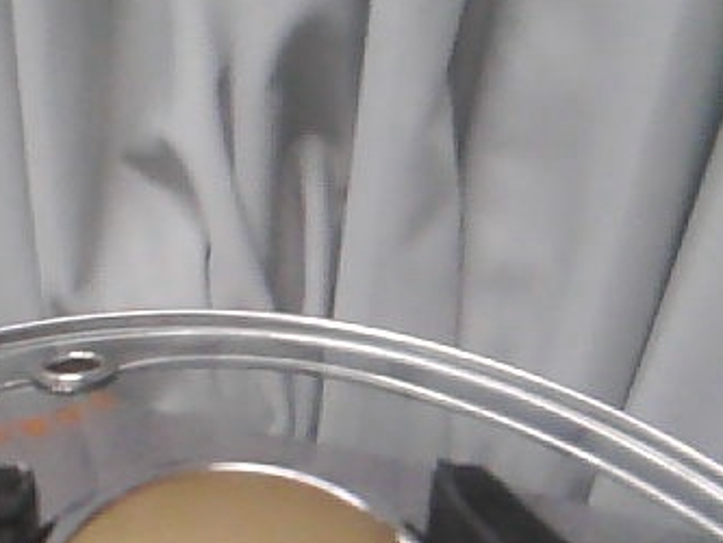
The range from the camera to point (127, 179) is 61.1 cm.
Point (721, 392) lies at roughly 57.6 cm from the camera.
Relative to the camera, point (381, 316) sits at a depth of 58.5 cm.
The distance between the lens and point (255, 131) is 56.8 cm.
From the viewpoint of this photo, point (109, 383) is 22.0 cm away.
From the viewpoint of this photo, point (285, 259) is 61.1 cm away.
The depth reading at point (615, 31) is 51.9 cm.
